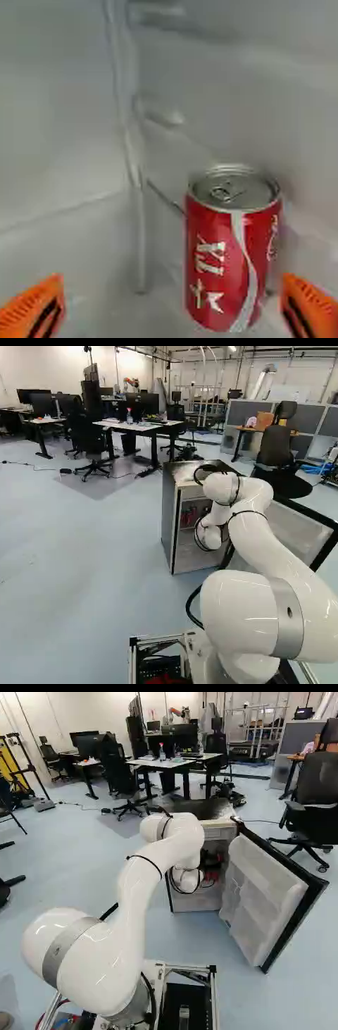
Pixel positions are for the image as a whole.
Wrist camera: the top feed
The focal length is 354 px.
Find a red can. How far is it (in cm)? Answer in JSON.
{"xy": [230, 260], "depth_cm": 20.4}
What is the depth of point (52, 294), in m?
0.170
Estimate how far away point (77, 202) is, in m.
0.401
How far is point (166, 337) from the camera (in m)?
0.439
